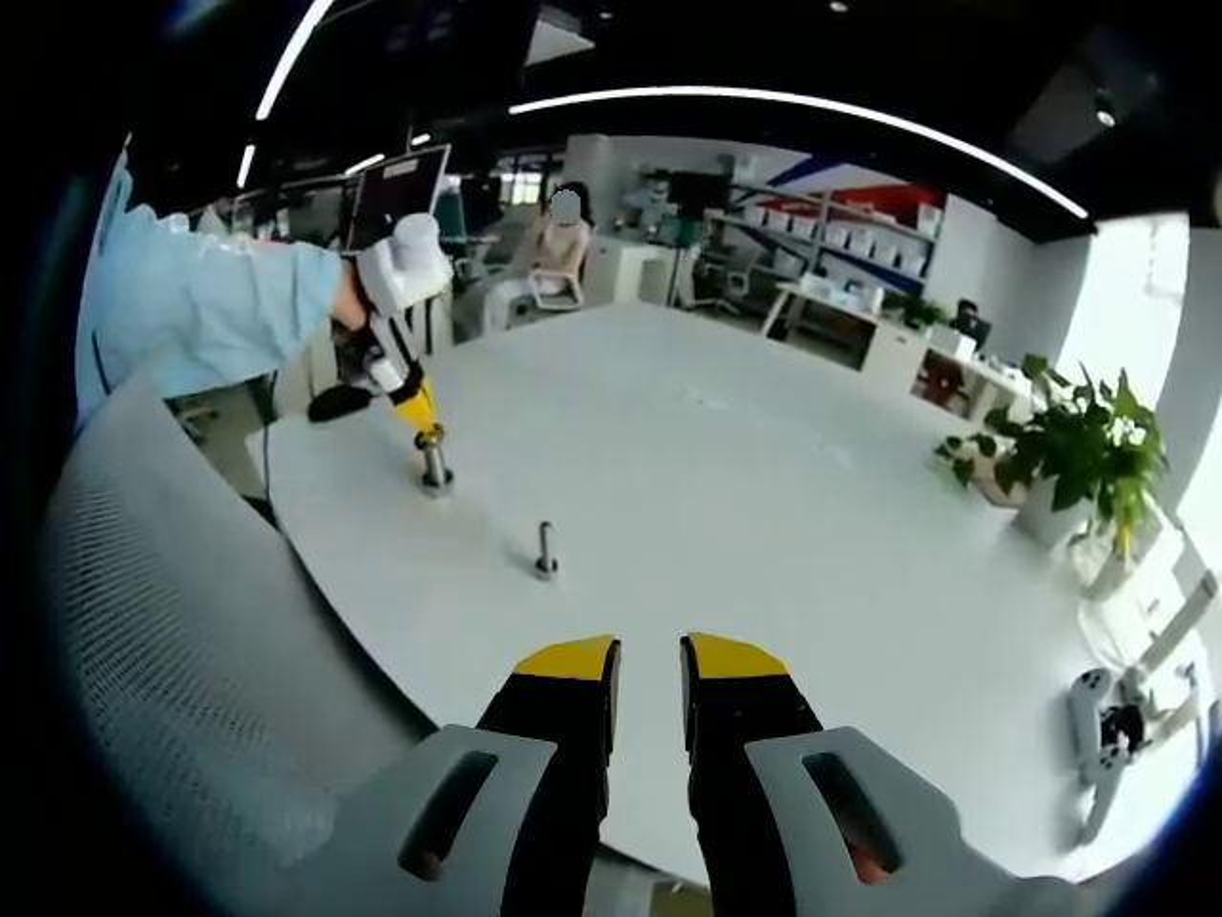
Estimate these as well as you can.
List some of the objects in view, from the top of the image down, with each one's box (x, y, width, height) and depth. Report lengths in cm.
black computer monitor: [348, 145, 103, 105]; 62.7 cm
black computer monitor: [668, 172, 63, 48]; 356.8 cm
white cabinet: [582, 237, 90, 69]; 343.5 cm
white chair: [527, 269, 57, 44]; 239.5 cm
green potted plant: [880, 292, 71, 40]; 257.7 cm
white cabinet: [861, 323, 67, 72]; 236.6 cm

